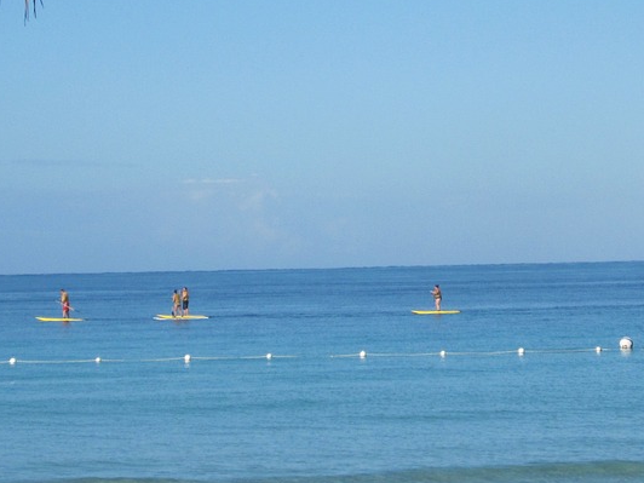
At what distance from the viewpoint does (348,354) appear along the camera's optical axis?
47.2m

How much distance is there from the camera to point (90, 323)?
2805 inches

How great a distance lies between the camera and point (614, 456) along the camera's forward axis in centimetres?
2200

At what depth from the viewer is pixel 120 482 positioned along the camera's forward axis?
68.1 feet

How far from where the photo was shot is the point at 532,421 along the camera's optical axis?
89.0ft

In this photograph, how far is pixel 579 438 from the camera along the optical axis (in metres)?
24.5

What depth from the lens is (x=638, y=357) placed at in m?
42.3

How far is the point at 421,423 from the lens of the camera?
27.6 m

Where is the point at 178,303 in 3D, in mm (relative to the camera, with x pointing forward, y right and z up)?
(71542, -6928, -2956)

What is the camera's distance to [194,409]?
101ft
